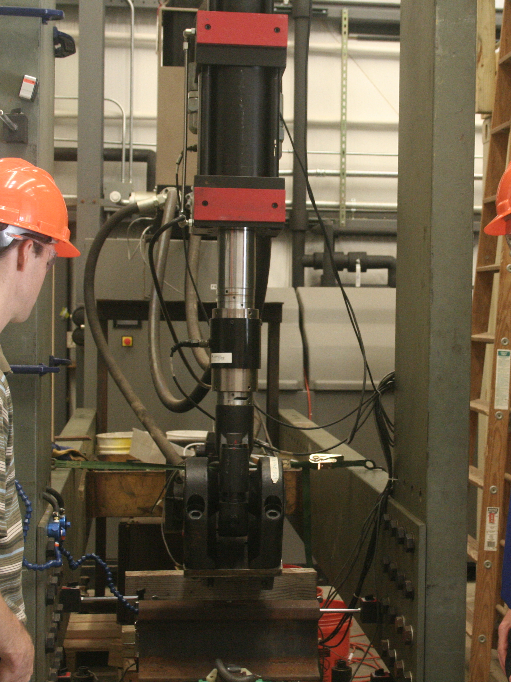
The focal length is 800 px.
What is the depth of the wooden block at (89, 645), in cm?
269.5
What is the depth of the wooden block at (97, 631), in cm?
274.8
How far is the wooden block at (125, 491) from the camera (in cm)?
268.2
